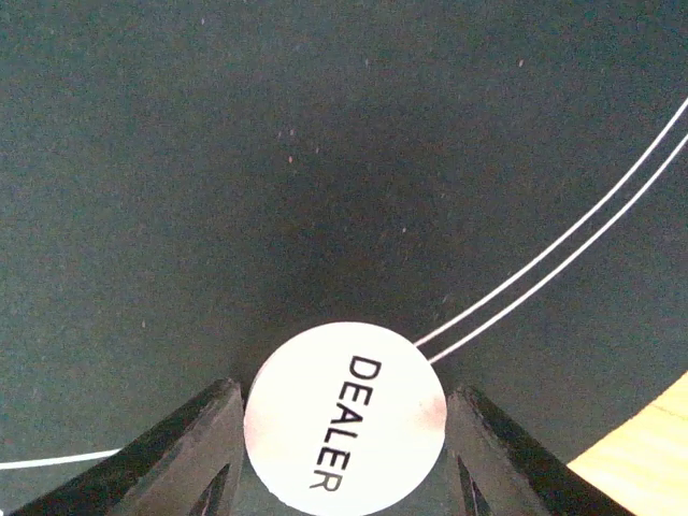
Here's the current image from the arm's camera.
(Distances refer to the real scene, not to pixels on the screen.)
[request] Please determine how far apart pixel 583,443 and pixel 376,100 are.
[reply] 10.0 centimetres
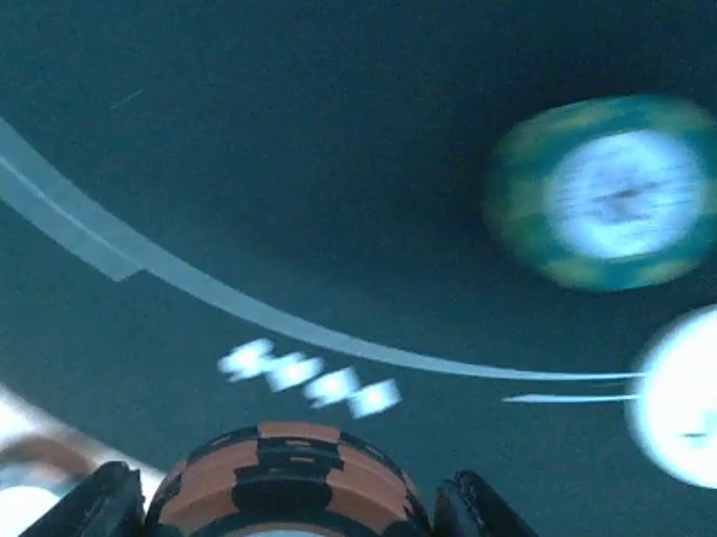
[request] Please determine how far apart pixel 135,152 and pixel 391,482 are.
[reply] 10.7 centimetres
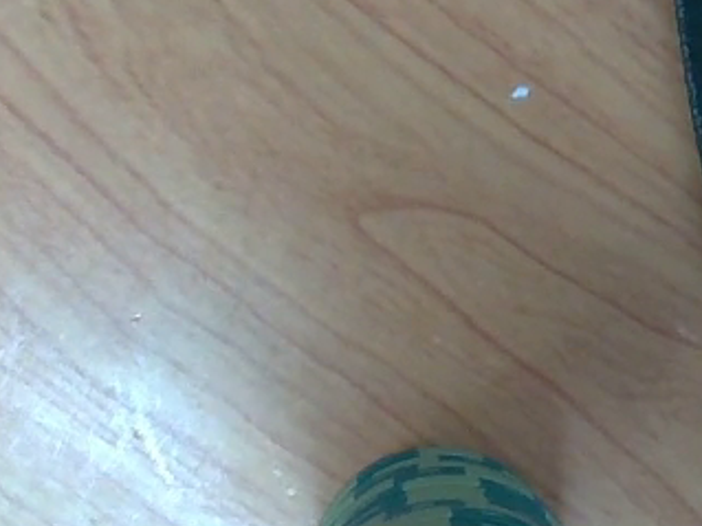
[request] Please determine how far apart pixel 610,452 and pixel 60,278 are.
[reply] 8.9 centimetres
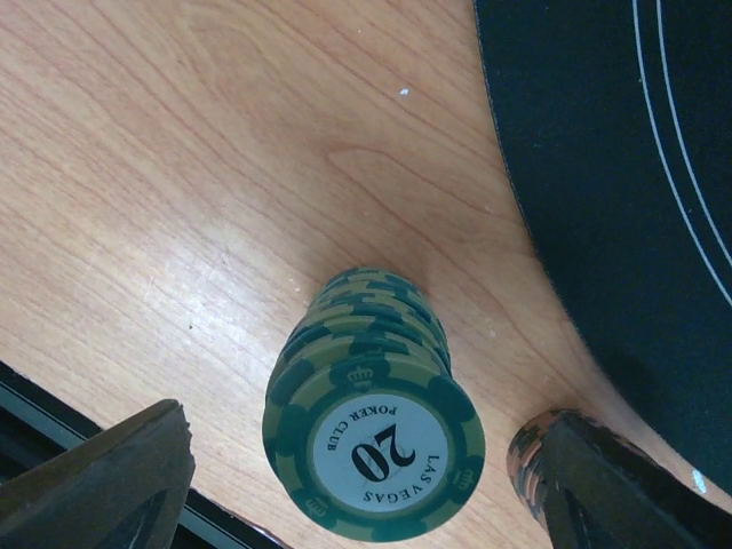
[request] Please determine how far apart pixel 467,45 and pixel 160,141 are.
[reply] 9.9 centimetres
